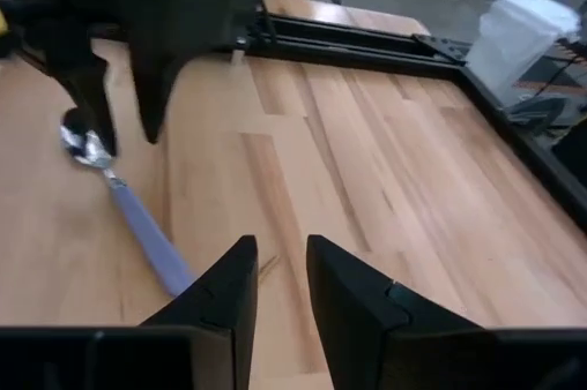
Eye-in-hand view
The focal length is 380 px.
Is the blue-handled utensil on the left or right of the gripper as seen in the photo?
left

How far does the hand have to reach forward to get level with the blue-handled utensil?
roughly 16.8 cm

